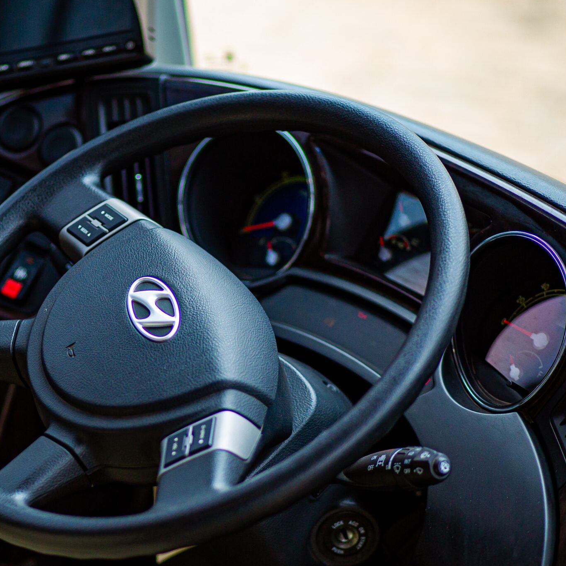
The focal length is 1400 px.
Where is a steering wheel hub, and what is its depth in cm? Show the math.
Position in the image: (137, 357)
Opposite edges: (35, 323), (273, 336)
Apparent span = sqrt((273 - 35)^2 + (336 - 323)^2) = 238 px
Real span: about 16.7 cm
Distance = focal length * real span / apparent span = 1400 * 16.7 / 238 = 98.2 cm
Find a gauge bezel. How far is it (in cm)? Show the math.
Position in the image: (563, 346)
Opposite edges: (488, 410), (546, 242)
Apparent span = sqrt((546 - 488)^2 + (410 - 242)^2) = 178 px
Real span: about 13.8 cm
Distance = focal length * real span / apparent span = 1400 * 13.8 / 178 = 108.5 cm
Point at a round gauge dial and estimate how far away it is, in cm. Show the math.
Position in the image: (512, 320)
Opposite edges: (497, 409), (527, 234)
Apparent span = sqrt((527 - 497)^2 + (409 - 234)^2) = 178 px
Real span: about 13.5 cm
Distance = focal length * real span / apparent span = 1400 * 13.5 / 178 = 106.2 cm
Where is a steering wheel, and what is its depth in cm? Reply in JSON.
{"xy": [159, 347], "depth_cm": 96.5}
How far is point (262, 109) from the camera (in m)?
1.041
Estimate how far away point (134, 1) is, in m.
1.303
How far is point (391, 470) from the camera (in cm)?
97.9
